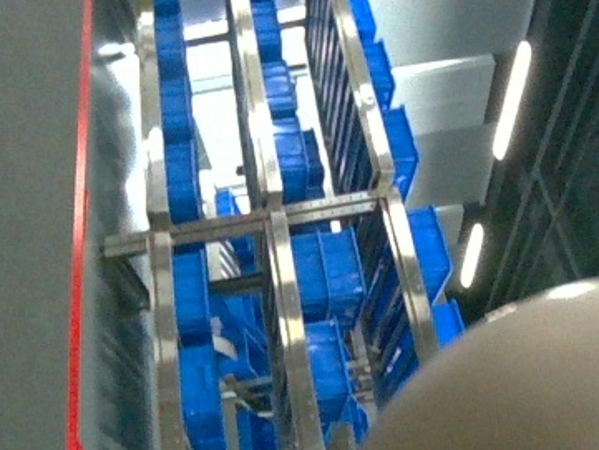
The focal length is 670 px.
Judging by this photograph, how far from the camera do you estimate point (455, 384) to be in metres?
0.082

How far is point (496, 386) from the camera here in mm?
78

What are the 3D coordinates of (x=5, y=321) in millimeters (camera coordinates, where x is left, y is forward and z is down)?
(225, 520, 75)

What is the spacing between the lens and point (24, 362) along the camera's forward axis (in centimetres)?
53.7

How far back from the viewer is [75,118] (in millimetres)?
799

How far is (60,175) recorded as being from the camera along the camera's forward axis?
70.7 cm

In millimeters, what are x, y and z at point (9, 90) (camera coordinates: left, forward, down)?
(259, 624, -119)

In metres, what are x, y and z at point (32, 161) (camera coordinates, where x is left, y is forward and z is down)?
(0.247, 0.640, -0.058)

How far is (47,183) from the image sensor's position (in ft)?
2.183

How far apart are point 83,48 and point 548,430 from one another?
911 millimetres

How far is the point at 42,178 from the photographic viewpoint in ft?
2.146

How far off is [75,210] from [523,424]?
70.8 cm

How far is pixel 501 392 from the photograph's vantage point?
0.077m

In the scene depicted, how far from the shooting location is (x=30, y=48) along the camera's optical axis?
2.295ft
